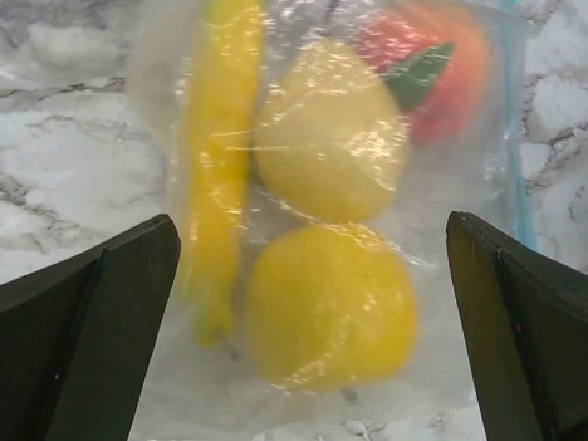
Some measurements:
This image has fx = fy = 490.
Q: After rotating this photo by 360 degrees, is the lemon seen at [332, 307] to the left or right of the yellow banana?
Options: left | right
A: right
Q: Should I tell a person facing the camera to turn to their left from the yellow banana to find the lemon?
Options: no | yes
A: yes
